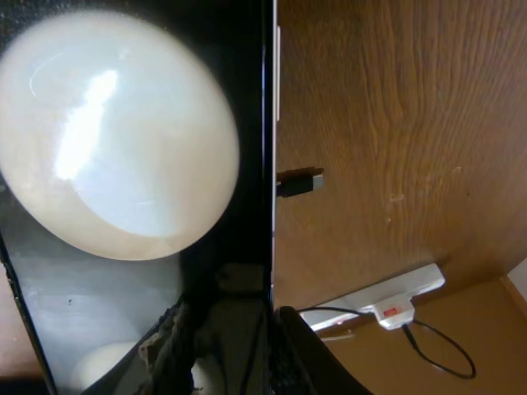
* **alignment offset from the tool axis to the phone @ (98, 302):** Left by 0.036 m and up by 0.007 m.
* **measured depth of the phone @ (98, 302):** 0.092 m.
